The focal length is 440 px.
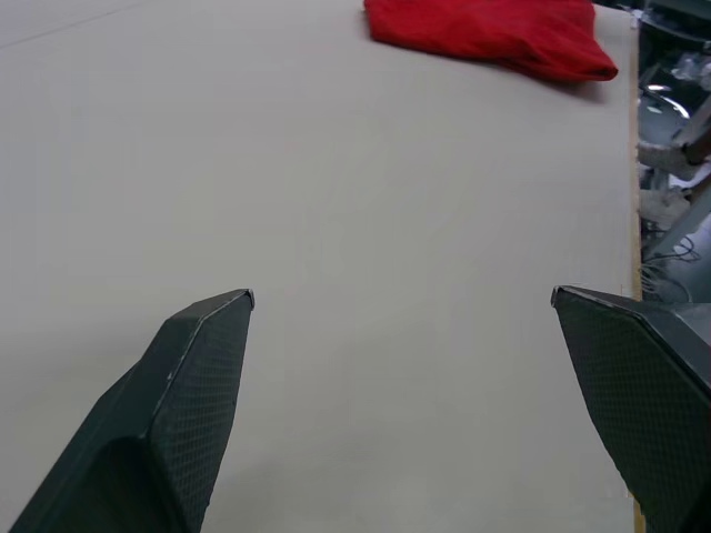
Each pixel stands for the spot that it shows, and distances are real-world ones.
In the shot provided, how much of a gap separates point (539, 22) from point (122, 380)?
41.9 cm

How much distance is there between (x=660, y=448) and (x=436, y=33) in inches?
14.74

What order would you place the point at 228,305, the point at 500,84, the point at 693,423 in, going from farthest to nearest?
the point at 500,84
the point at 228,305
the point at 693,423

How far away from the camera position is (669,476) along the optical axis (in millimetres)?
64

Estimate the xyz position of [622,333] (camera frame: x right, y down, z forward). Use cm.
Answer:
(4.6, 1.2, 7.5)

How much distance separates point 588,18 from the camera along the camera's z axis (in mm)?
367

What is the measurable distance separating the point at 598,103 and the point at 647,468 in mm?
361

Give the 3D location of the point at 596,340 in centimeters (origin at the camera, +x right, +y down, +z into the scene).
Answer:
(4.6, 1.4, 8.3)

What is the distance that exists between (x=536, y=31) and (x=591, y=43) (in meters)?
0.047

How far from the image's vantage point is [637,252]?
0.755ft

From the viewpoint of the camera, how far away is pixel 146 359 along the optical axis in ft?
0.215

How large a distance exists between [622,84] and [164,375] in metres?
0.457

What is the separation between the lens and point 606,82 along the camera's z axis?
0.386 meters

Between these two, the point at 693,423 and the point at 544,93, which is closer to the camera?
the point at 693,423

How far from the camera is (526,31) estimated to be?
0.358m

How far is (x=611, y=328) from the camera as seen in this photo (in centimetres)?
7.8

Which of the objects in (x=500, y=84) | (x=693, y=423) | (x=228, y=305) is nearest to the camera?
(x=693, y=423)

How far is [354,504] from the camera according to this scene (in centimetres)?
10.0

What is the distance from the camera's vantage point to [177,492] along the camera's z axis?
0.199ft

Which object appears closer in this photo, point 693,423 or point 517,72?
point 693,423

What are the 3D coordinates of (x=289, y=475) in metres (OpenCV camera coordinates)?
(-0.014, 0.044, 0.092)

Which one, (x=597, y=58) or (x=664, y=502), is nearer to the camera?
(x=664, y=502)
